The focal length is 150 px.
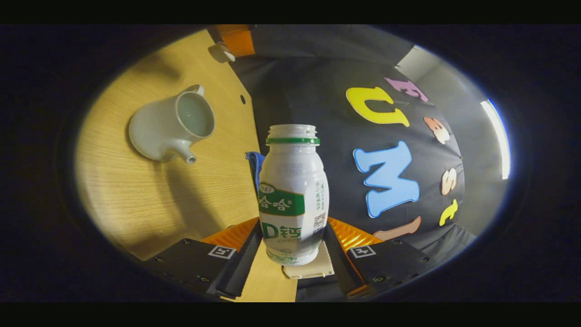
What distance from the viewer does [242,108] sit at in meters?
0.529

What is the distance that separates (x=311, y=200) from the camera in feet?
0.347

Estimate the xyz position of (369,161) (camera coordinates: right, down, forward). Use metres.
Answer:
(0.342, -0.078, 0.557)

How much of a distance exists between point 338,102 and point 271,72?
0.413 m

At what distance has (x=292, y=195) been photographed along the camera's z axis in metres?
0.101

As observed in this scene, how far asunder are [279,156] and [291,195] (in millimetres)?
31

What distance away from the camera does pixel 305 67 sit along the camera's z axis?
0.617m

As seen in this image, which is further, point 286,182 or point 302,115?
point 302,115

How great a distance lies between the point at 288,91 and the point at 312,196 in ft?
2.509

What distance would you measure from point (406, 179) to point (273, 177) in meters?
0.703

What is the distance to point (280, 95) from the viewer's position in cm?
67.1

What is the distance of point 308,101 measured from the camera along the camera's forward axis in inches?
26.27

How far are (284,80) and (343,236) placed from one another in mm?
844

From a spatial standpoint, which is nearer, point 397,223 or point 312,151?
point 312,151

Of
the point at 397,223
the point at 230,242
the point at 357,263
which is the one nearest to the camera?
the point at 357,263

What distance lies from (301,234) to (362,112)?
785mm

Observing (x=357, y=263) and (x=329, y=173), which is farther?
(x=329, y=173)

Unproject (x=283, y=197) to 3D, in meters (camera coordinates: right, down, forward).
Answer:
(-0.003, 0.015, 0.103)

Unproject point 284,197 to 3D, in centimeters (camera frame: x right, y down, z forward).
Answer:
(-0.2, 1.5, 10.3)

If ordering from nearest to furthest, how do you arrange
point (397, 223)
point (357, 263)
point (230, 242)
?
point (357, 263) < point (230, 242) < point (397, 223)

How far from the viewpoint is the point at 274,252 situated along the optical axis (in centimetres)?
12.5

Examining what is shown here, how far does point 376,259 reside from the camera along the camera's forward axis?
0.064 metres

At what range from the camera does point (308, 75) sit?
632 mm
